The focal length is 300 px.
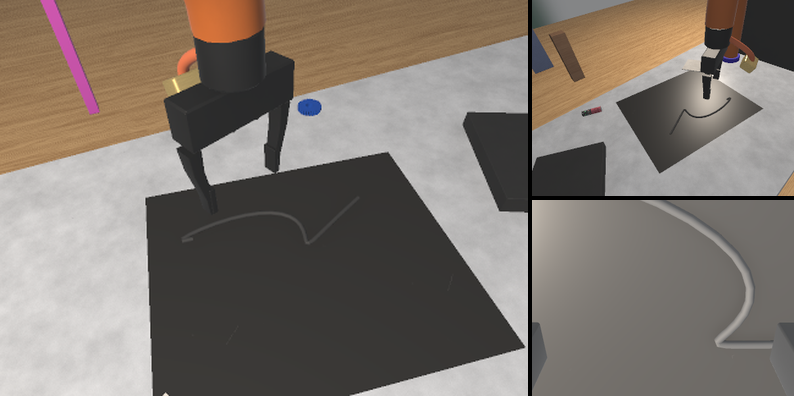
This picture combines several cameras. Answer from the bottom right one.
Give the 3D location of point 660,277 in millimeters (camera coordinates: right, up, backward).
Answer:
(-2, 15, -218)

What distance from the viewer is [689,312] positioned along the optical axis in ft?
0.768

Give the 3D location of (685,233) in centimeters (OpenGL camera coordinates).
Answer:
(1.5, 4.3, -20.0)

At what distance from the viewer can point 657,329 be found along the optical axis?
0.244 metres

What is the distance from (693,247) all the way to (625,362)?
12.0cm

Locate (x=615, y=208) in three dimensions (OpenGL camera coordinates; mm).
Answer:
(-30, 58, -191)

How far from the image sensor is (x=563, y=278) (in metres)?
0.220

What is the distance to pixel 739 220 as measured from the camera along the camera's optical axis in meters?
0.194

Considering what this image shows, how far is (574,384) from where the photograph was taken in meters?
0.281

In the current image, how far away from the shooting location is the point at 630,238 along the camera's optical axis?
20.2 cm

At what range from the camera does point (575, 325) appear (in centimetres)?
24.3

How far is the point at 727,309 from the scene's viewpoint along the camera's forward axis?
0.232 m

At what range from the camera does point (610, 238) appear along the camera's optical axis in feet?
0.664

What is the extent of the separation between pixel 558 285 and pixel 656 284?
0.073m

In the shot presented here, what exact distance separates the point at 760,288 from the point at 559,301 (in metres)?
0.150
